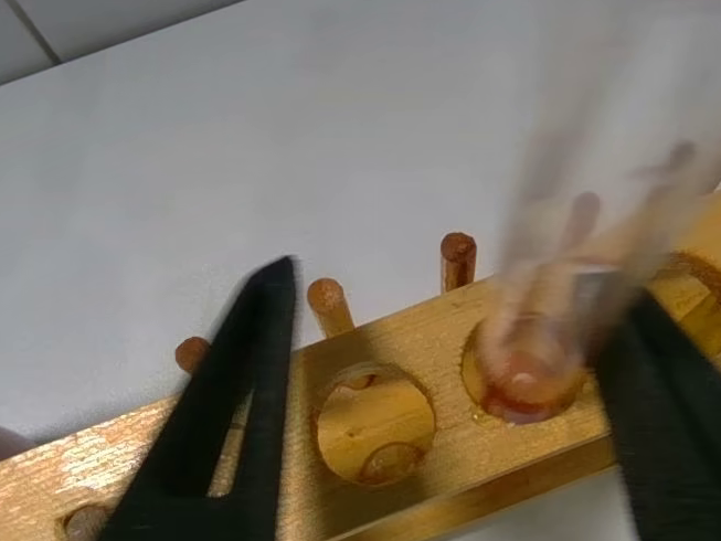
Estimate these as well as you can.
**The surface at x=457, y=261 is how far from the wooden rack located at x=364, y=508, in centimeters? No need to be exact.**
6

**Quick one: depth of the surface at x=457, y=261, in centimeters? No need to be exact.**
15

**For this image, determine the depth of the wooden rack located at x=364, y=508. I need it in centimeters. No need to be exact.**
12

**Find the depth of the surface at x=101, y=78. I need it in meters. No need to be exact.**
0.29

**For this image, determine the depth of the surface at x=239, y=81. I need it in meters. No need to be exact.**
0.28

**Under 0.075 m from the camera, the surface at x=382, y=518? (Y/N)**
N

